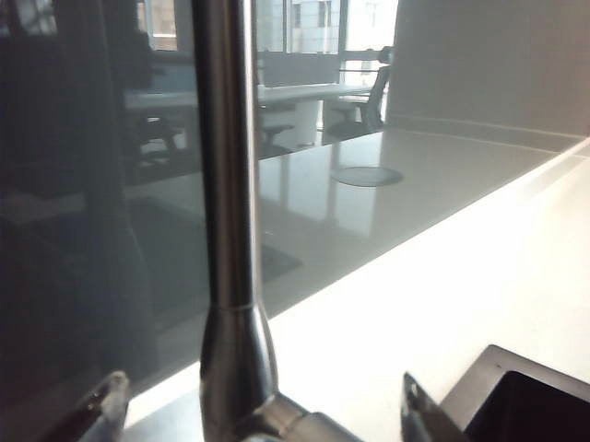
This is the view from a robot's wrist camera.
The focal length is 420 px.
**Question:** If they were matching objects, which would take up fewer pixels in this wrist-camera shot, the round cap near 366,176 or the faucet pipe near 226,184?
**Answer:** the round cap

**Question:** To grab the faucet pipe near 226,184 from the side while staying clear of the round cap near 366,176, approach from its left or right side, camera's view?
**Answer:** left

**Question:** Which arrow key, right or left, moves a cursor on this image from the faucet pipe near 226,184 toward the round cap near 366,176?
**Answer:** right

